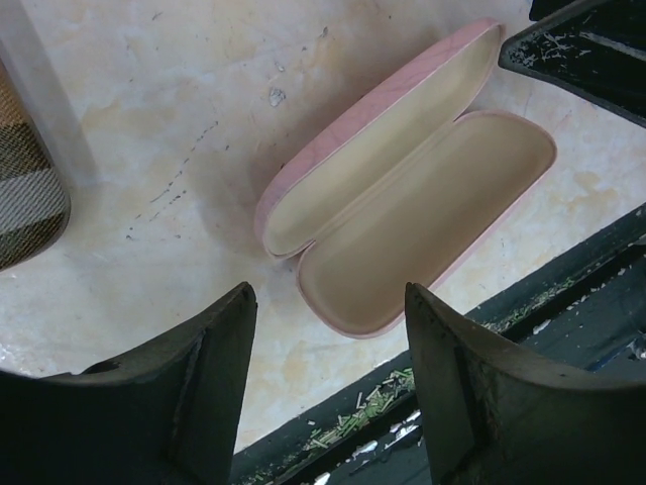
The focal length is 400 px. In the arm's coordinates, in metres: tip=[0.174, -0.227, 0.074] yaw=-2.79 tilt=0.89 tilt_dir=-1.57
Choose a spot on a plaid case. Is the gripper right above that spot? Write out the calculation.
Plaid case: pixel (25, 192)
Spot straight below the gripper: (285, 273)
Offset right in the picture: about -0.103 m
Offset up in the picture: about 0.039 m
Picture right, in the arm's axes = (cos(yaw), sin(yaw)) = (cos(-2.79), sin(-2.79)) = (-0.939, -0.344)
Picture up, in the arm's axes = (-sin(yaw), cos(yaw)) = (0.344, -0.939)
Move = offset right * picture right + offset up * picture up = -0.103 * (-0.939, -0.344) + 0.039 * (0.344, -0.939) = (0.110, -0.001) m
Goal = tip + move = (0.174, -0.227) + (0.110, -0.001) = (0.284, -0.228) m
Distance to move = sqrt(0.110^2 + (-0.001)^2) = 0.110 m
Lined up (within 0.02 m)? 0.110 >= 0.02, so no
